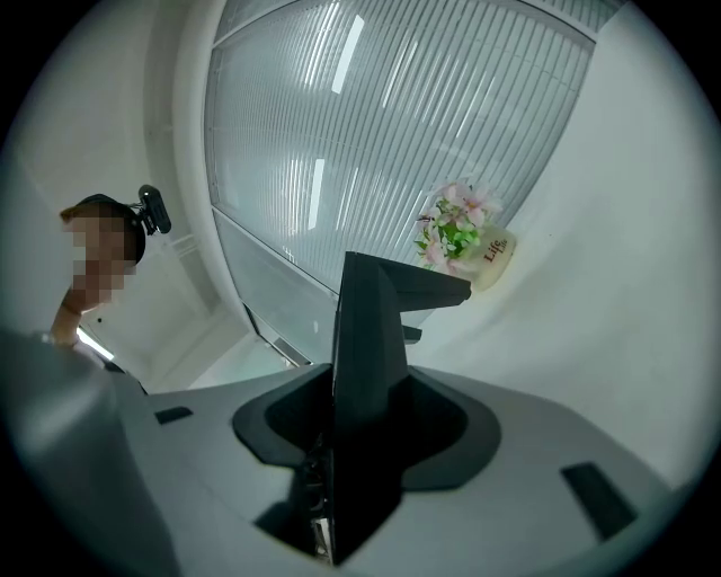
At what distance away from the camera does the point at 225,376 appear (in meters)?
1.869

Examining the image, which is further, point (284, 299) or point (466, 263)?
point (284, 299)

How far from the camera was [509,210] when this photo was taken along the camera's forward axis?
0.306m

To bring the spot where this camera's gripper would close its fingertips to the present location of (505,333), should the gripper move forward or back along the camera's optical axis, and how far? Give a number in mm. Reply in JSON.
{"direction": "forward", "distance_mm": 63}

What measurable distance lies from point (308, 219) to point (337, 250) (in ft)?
0.548

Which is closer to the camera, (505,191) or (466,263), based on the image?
(466,263)

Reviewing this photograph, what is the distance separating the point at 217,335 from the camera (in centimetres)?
216.9

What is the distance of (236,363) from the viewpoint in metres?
2.010

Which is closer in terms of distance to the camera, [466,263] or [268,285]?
[466,263]

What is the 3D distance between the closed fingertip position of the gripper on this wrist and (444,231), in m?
0.216

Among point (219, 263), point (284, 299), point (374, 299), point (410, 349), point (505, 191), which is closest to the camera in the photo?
point (374, 299)

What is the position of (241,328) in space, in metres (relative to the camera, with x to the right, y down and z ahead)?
(-1.956, 0.728, 2.301)

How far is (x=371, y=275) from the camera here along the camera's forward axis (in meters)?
0.122

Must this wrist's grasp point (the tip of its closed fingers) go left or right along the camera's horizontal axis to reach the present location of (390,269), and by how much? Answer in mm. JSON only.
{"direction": "right", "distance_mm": 26}

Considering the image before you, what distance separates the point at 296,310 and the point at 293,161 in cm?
81.9

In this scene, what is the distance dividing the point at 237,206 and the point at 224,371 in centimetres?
243.9

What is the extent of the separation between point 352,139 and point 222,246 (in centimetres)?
143.1

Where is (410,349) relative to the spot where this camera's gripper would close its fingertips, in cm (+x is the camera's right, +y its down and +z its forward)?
(14.7, 15.8, 39.6)

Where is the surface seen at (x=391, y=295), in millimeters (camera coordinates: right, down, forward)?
(18, 9, 119)

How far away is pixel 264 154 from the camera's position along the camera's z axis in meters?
0.536

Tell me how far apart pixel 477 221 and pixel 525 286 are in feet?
0.350

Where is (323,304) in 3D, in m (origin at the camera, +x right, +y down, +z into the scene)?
(-0.209, 0.112, 0.833)

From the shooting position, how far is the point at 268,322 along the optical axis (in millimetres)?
1520

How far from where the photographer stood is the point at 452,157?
0.310m

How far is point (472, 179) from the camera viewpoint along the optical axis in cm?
31.7

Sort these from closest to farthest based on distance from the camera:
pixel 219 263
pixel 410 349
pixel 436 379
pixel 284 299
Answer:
pixel 436 379
pixel 410 349
pixel 284 299
pixel 219 263

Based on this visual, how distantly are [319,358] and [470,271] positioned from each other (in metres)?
1.381
